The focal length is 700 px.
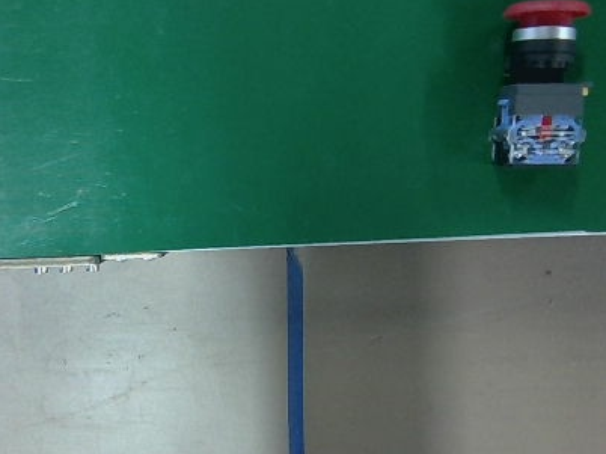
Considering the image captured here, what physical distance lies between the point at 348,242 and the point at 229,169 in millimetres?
74

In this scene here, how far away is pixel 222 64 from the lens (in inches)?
14.48

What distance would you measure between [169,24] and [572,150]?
0.213 m

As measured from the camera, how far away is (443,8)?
0.374 metres

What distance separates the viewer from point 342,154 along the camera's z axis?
37.5cm

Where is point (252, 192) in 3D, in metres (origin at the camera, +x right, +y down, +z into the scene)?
(-0.027, -0.018, 0.372)

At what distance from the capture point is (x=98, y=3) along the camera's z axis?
14.17 inches

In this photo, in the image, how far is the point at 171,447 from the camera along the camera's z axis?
450 millimetres

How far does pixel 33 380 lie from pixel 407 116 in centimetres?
28.6

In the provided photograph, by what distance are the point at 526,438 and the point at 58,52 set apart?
0.373 metres

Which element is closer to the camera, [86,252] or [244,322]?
[86,252]

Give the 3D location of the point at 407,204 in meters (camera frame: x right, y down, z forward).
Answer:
(0.055, -0.012, 0.378)

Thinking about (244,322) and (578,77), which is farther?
(244,322)

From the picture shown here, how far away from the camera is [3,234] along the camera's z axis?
1.196ft

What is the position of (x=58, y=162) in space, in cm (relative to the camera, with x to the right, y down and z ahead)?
(-13.0, -3.5, 36.5)

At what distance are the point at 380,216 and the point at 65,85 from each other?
17.9cm

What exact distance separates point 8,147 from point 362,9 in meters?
0.198

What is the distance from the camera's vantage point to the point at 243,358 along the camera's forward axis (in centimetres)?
44.9

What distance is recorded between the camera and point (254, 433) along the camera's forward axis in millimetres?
453

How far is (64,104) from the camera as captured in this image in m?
0.363
